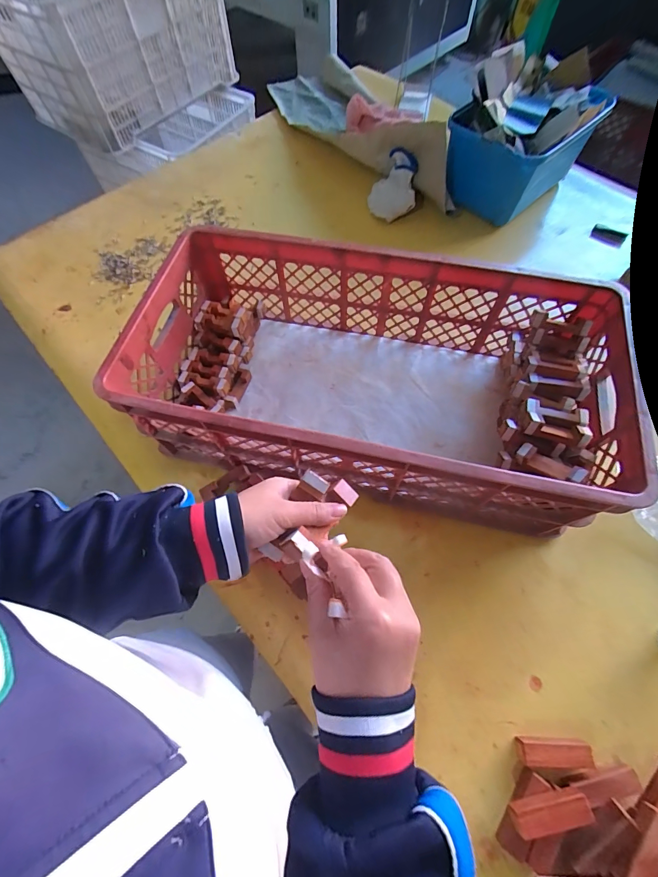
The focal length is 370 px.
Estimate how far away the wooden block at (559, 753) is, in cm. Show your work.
Endpoints: (516, 752), (592, 754)
Real size ≈ 8.6 cm
Size in the image = √((592 − 516)² + (754 − 752)²) = 76 px
Distance from the camera = focal length × real size ÷ size in the image = 370 × 8.6 ÷ 76 = 41.9 cm
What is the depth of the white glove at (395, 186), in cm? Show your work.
Endpoints: (414, 156), (379, 219)
Real size ≈ 16.1 cm
Size in the image = √((414 − 379)² + (219 − 156)²) = 72 px
Distance from the camera = focal length × real size ÷ size in the image = 370 × 16.1 ÷ 72 = 82.7 cm
